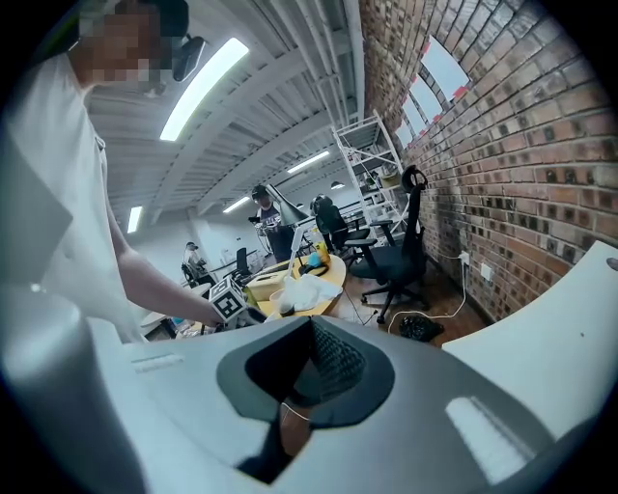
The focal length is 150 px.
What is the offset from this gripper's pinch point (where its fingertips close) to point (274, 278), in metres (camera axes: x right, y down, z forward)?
(-0.142, 0.086, 0.486)

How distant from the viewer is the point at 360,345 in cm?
6.3

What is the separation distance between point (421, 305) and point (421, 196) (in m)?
1.089

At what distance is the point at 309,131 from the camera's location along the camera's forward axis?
8.846 ft

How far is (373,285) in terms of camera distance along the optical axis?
162.4 cm

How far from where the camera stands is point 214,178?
3549 millimetres

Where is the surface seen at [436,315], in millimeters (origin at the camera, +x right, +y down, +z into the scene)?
(979, 549, 849)

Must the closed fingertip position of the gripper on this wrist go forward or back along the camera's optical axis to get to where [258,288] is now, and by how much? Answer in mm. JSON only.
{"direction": "forward", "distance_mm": 485}

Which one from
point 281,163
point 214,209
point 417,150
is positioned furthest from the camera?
point 214,209

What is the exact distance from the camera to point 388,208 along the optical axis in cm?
178.4

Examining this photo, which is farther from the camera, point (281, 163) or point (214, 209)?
point (214, 209)

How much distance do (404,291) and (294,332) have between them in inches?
55.49

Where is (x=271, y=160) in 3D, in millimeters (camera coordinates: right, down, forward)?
(-977, -2146, 3331)

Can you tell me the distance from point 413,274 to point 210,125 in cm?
308.8

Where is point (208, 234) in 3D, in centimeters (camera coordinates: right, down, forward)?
(-352.0, -35.2, 441.5)

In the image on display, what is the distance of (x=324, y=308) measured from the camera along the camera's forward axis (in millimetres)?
422

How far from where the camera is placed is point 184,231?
3.938 metres

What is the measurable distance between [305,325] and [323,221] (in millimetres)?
2295

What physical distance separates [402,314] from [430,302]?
0.892ft

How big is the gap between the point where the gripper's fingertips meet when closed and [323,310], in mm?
343

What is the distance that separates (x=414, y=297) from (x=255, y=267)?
4.428 meters

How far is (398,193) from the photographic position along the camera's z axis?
2061 millimetres

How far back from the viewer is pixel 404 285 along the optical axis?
115.5cm

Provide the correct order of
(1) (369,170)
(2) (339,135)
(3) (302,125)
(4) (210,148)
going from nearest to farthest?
(2) (339,135) < (1) (369,170) < (4) (210,148) < (3) (302,125)

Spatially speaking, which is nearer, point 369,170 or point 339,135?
point 339,135

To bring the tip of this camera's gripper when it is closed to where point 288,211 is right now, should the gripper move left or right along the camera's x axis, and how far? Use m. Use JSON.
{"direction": "left", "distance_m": 0.102}

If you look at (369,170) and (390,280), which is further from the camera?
(369,170)
